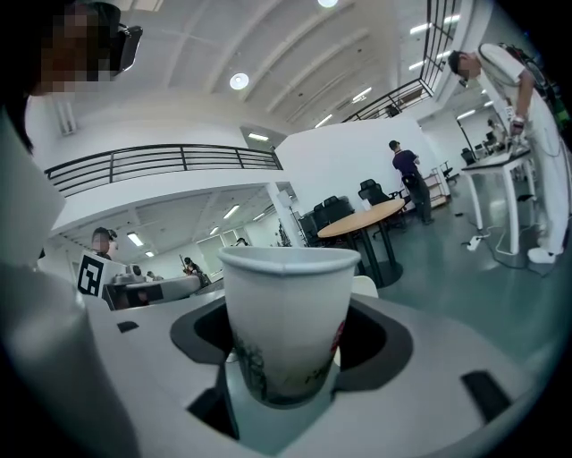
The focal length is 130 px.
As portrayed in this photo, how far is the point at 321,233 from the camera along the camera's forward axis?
56.64 inches

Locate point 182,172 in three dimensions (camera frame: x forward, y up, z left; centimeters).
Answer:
(211.8, 107.2, 202.0)

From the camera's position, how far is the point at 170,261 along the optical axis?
214.44 inches

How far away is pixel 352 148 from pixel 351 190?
1084mm

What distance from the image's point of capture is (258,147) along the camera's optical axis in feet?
19.086

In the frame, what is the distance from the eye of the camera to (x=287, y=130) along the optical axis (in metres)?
5.885

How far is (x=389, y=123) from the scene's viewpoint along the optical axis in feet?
7.214

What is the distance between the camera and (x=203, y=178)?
2.414m

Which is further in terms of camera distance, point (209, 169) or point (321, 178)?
point (321, 178)

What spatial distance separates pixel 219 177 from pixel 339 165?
9.600 ft

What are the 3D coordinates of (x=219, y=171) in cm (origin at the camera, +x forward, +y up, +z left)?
(270.5, 126.0, 151.8)

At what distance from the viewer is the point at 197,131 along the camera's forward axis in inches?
109.56

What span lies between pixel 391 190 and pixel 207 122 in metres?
5.262

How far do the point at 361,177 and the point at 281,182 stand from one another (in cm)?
235.7

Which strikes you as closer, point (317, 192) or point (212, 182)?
point (212, 182)

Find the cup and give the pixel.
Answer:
(283, 322)

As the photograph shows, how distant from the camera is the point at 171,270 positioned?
17.639 ft

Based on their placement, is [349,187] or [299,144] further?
[299,144]
